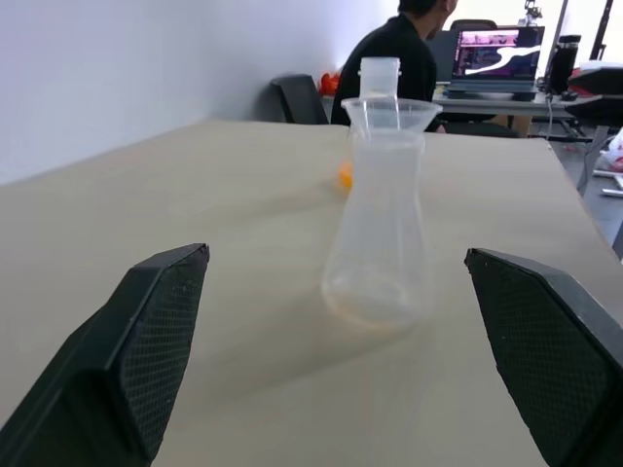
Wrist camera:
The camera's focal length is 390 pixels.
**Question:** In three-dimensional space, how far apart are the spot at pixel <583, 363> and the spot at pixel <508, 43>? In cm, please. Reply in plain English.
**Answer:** The segment joining the spot at pixel <583, 363> and the spot at pixel <508, 43> has a length of 152.8 centimetres.

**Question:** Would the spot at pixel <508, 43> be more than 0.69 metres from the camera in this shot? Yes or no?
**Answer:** Yes.

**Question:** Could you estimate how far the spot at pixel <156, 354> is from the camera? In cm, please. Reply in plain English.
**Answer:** In this image, the depth of the spot at pixel <156, 354> is roughly 6.8 centimetres.

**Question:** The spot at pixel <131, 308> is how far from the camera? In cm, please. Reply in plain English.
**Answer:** The camera is separated from the spot at pixel <131, 308> by 6.4 centimetres.

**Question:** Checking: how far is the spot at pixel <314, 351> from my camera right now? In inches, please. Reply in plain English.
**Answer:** The depth of the spot at pixel <314, 351> is 9.7 inches.

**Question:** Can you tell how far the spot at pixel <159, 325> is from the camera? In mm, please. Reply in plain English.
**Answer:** In this image, the depth of the spot at pixel <159, 325> is roughly 70 millimetres.

